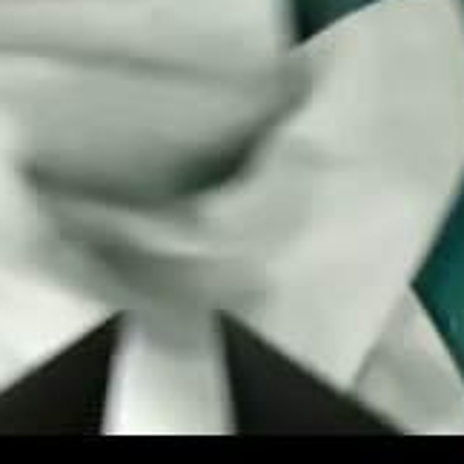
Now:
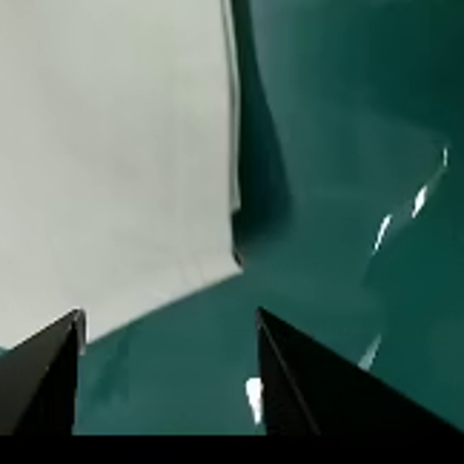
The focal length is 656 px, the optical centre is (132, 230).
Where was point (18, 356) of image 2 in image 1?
on the gripper
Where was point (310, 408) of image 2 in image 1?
on the gripper
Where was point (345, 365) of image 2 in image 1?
on the gripper
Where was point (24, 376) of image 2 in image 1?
on the gripper
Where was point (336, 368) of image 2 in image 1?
on the gripper
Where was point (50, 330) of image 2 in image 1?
on the gripper
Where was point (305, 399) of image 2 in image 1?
on the gripper
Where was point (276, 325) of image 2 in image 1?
on the gripper
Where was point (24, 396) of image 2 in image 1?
on the gripper
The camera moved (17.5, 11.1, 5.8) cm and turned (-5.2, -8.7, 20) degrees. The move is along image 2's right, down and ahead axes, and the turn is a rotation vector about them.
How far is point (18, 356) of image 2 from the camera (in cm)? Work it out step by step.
Match in image 1: it moves with the camera, so can't triangulate
Depth by eye: about 13.4 cm
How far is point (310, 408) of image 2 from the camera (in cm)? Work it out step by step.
Match in image 1: it moves with the camera, so can't triangulate
Depth by eye: about 12.4 cm
